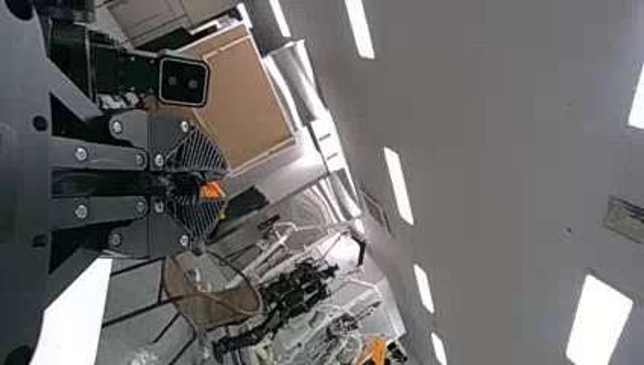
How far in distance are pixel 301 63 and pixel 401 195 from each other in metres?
2.347

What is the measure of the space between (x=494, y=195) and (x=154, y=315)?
284.1 centimetres

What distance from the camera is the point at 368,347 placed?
5776 mm

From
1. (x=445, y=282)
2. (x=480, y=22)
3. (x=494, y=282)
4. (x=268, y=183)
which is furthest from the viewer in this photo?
(x=268, y=183)

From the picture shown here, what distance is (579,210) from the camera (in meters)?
2.073

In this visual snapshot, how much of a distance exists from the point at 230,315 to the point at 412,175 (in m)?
2.776

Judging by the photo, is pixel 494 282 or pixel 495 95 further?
pixel 494 282

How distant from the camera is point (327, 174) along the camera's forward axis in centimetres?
554.4

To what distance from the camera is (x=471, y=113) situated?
8.360 ft

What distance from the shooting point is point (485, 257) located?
3.389 metres

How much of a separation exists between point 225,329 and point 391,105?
9.828 ft

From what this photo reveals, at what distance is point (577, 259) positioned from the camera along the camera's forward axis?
229.1cm

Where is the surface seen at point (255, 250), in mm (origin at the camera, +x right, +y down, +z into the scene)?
(-852, 828, 3945)

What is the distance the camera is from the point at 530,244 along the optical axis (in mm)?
2665

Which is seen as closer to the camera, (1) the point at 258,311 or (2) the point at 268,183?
(1) the point at 258,311

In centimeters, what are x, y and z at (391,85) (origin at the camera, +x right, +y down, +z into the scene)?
(66.3, -98.6, 342.3)

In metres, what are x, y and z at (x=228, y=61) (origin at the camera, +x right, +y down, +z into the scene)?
(-0.962, -1.164, 3.209)

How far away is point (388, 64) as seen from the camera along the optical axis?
3289mm

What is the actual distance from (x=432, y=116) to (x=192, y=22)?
12.540 ft

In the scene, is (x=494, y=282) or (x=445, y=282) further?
(x=445, y=282)

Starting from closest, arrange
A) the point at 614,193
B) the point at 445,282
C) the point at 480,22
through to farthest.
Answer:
1. the point at 614,193
2. the point at 480,22
3. the point at 445,282

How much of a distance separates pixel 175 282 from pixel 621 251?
8.566 ft

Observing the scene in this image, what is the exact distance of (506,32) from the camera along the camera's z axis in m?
1.938
